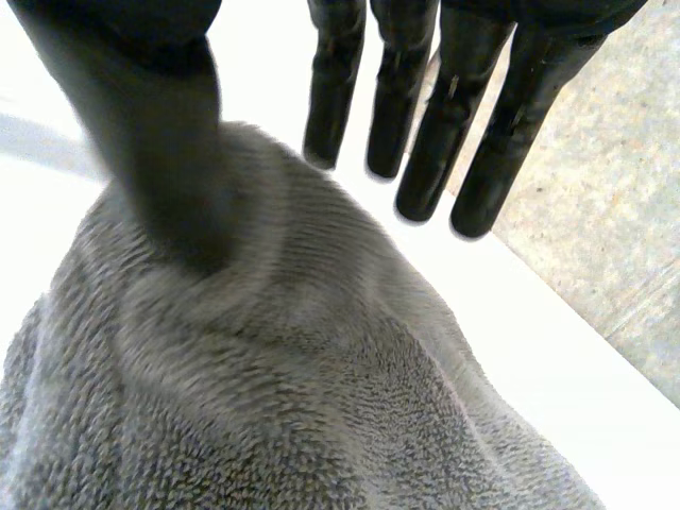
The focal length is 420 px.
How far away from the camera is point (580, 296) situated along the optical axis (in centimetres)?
57.8

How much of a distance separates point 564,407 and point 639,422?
0.366 feet

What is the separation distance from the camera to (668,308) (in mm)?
501

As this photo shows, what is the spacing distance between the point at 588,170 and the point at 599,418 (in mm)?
360

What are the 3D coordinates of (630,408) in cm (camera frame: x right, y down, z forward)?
(30.1, 16.1, 42.4)

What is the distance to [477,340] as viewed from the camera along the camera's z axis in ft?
1.247

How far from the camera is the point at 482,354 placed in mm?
365

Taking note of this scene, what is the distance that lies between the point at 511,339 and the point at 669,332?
239 millimetres

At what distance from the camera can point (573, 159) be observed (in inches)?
23.92

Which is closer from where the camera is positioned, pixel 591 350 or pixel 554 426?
pixel 554 426

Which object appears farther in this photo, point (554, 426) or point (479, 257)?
point (479, 257)

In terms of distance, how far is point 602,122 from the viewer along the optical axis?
581mm

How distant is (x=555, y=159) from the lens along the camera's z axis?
628 millimetres

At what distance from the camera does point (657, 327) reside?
0.508 m

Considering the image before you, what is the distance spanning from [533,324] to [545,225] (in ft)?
0.712

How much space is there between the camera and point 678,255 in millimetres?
500

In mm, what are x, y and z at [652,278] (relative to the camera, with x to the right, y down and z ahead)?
(394, 34, 516)

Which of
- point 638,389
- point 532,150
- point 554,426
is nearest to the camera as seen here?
point 554,426

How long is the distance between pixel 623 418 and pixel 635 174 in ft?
1.051

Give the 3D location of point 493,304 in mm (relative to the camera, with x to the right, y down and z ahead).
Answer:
(174, 59, 464)

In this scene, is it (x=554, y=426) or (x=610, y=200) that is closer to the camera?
(x=554, y=426)

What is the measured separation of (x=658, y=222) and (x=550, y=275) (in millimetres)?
147

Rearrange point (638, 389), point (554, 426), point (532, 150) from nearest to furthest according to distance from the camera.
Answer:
point (554, 426) → point (638, 389) → point (532, 150)
